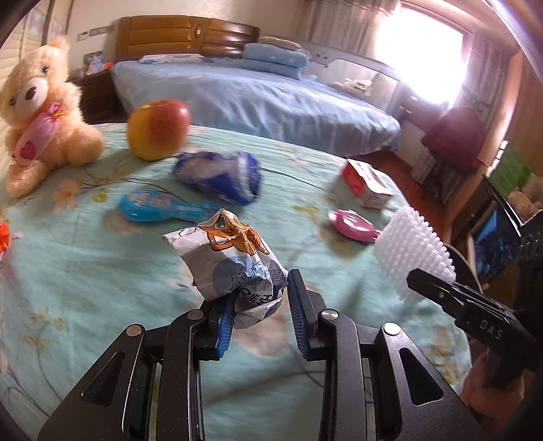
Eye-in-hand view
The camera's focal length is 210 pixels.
Relative to the camera, the apple at (157, 128) sits at a depth of 21.4 cm.
The depth of the floral tablecloth at (85, 271) is 12.7 cm.
Of the blue wrapper at (216, 173) and the crumpled snack wrapper at (230, 260), the shallower in depth is the crumpled snack wrapper.
